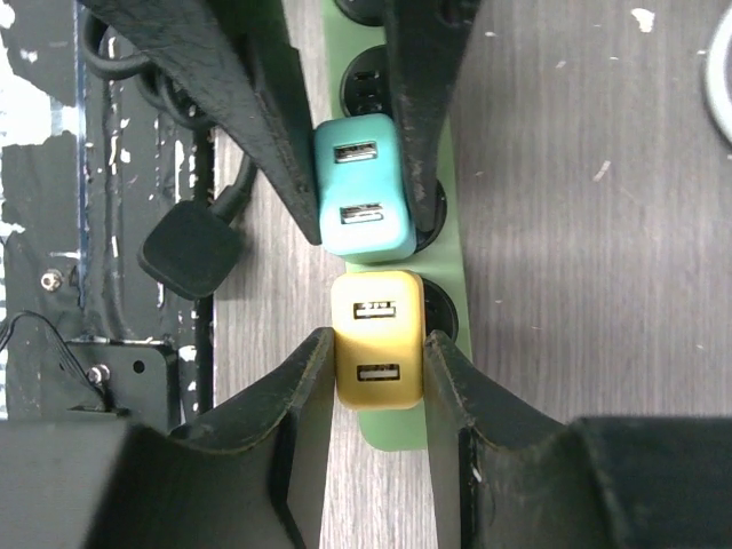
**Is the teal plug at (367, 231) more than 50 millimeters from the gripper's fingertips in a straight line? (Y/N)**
N

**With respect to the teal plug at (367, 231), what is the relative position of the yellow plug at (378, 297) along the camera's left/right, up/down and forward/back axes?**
right: 3 millimeters, down: 19 millimeters and back: 1 millimeter

